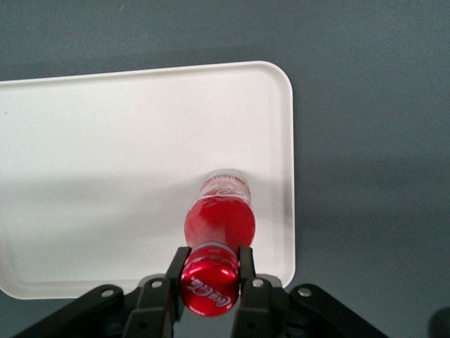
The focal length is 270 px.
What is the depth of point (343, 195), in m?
0.308
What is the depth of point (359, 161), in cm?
29.9
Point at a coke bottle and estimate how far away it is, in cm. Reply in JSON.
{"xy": [219, 224], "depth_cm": 16.7}
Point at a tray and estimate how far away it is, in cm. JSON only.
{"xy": [108, 156], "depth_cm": 30.5}
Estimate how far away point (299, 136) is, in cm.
29.5
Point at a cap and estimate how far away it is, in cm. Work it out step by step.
Location: (209, 277)
Edge pixels: (209, 245), (209, 315)
Span in pixels = 315 - 245 = 70 px
Actual span ~ 3.2 cm
Depth = focal length * actual span / span in pixels = 270 * 3.2 / 70 = 12.3 cm
